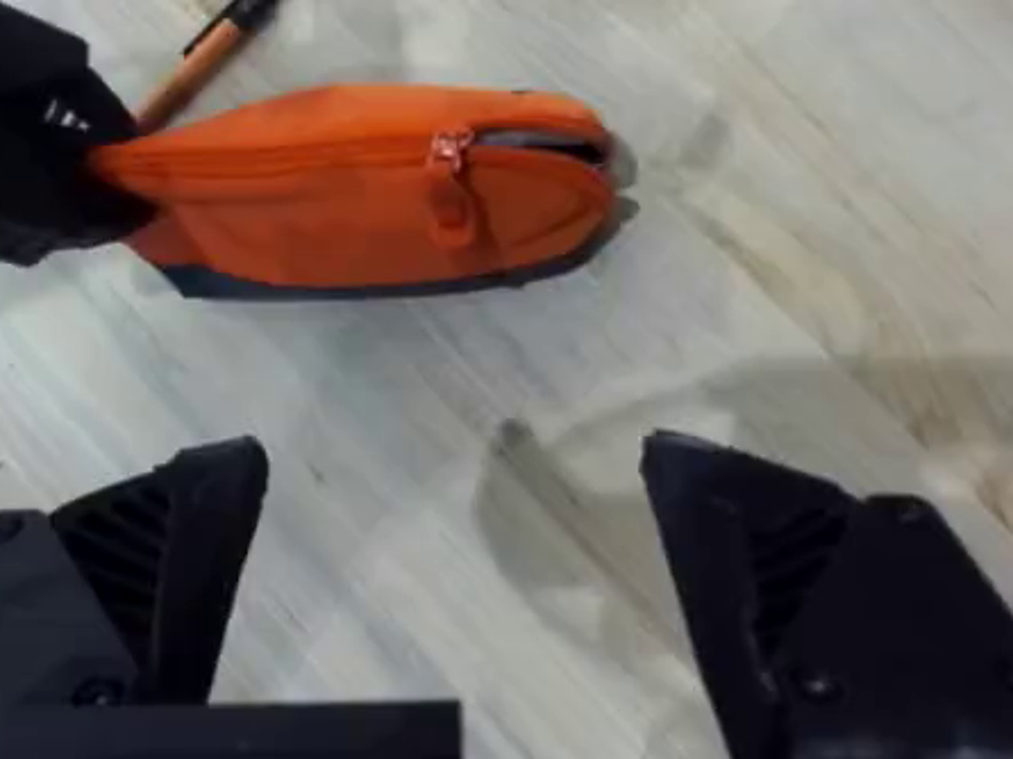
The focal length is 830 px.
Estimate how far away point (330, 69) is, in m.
0.404
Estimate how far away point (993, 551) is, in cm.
33.4
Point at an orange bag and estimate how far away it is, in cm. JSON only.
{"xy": [405, 189], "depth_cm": 30.9}
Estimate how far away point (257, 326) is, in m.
0.422
